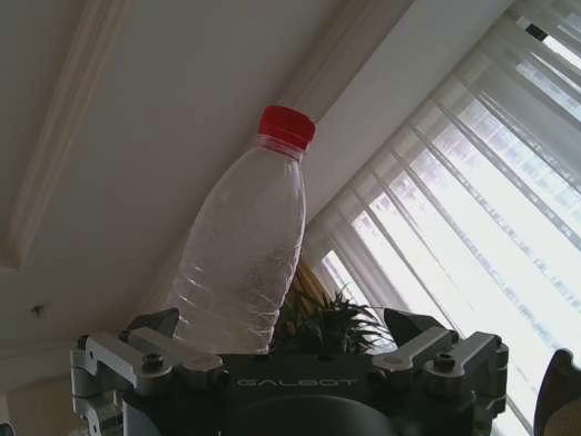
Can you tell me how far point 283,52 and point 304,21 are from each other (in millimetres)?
164

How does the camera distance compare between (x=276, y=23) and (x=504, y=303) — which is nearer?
(x=276, y=23)

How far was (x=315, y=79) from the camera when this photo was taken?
209.3 centimetres

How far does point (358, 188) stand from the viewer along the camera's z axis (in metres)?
2.968

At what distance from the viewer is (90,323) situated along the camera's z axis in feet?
9.881

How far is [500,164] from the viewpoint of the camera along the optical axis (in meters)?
2.388

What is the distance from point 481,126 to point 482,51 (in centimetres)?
41.7

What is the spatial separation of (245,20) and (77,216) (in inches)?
48.18

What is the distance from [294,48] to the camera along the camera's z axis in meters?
2.005

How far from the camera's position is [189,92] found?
1.866 m

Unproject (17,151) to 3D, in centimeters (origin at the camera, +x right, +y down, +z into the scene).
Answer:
(-115.2, -28.0, 175.5)

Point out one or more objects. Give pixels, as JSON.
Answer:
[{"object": "bottle", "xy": [245, 248]}]

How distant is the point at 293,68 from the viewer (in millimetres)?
2108

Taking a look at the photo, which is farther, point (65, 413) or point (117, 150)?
point (65, 413)

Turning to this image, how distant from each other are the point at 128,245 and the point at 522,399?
7.449 ft

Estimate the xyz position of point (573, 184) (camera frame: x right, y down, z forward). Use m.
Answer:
(1.353, -0.163, 2.167)

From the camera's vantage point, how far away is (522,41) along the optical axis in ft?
7.692
